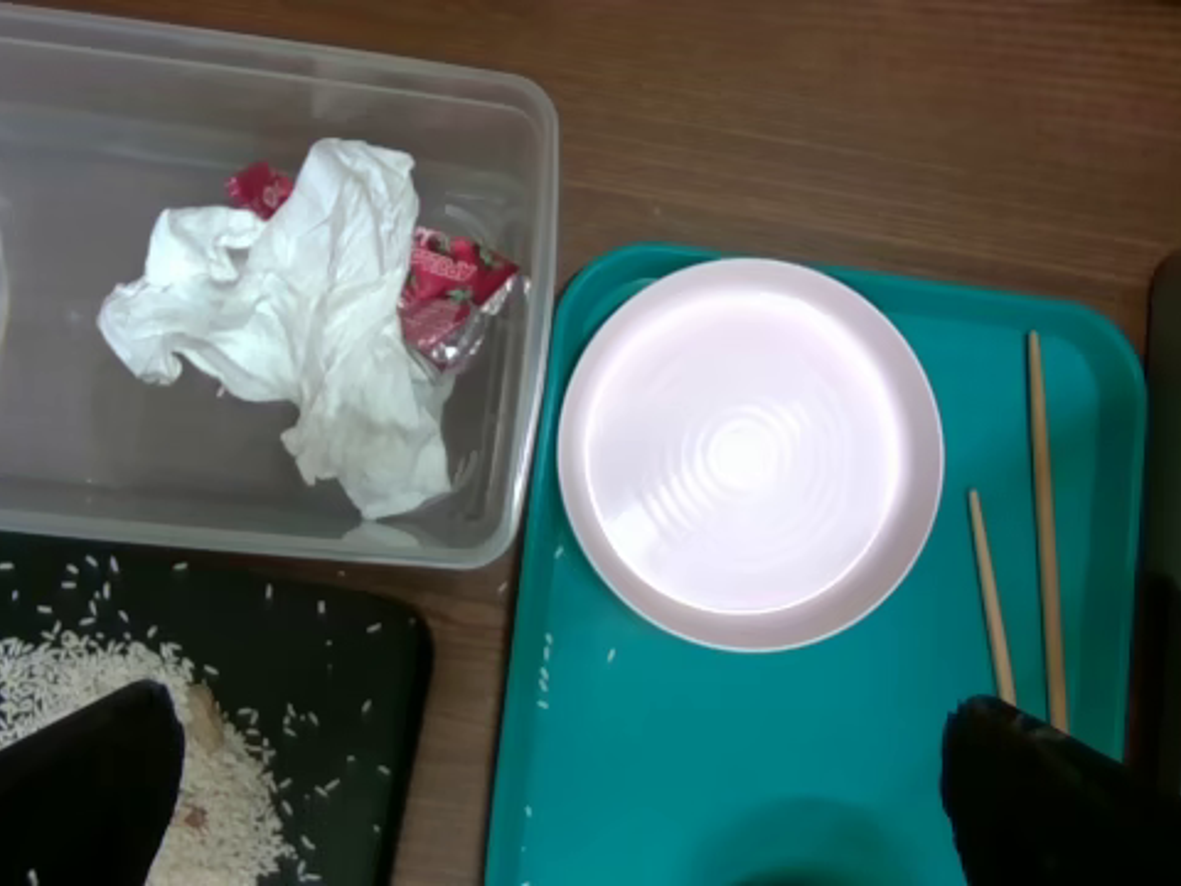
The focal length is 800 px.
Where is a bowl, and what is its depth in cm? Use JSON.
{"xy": [751, 454], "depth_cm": 39.6}
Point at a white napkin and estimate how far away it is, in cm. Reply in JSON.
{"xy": [259, 299], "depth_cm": 34.6}
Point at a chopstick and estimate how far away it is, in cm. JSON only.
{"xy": [975, 513], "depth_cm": 40.4}
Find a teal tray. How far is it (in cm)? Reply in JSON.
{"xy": [707, 766], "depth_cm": 38.6}
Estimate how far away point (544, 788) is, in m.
0.38
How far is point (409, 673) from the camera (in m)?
0.38
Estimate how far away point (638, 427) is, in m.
0.39
